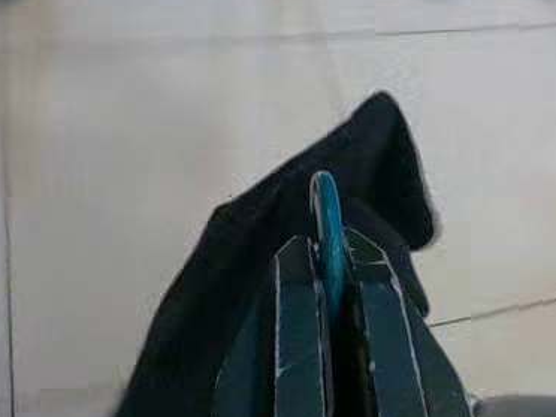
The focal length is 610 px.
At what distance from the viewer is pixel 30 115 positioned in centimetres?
87.4

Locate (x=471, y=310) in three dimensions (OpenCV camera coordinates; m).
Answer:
(0.282, 0.148, 0.887)

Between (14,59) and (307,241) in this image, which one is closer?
(307,241)

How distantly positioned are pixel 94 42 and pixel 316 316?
93.6 cm

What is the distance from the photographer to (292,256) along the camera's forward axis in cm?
9.2

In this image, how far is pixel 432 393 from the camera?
7.0cm

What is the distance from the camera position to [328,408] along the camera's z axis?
0.224 ft

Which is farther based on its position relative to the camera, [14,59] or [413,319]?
[14,59]

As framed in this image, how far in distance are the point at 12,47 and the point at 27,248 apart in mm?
312

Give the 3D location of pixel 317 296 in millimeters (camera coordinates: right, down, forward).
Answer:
(5, 12, 82)

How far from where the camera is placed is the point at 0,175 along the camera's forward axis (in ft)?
2.763

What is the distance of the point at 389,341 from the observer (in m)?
0.075

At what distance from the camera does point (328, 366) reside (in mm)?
73

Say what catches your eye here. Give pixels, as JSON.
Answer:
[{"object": "blue hanger", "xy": [326, 226]}]

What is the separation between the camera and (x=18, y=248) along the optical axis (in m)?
0.820

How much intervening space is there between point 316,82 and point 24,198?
48.8cm

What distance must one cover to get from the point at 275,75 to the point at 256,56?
0.048 meters
